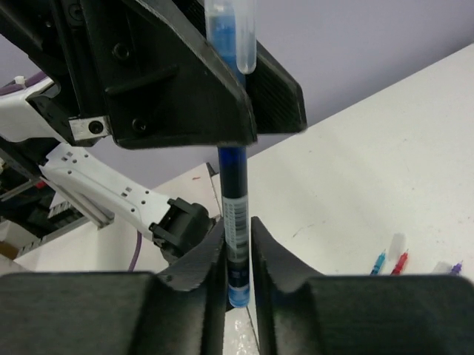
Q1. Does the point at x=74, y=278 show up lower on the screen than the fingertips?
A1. yes

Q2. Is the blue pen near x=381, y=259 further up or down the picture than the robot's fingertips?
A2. down

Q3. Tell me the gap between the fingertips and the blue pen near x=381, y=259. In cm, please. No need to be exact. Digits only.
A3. 34

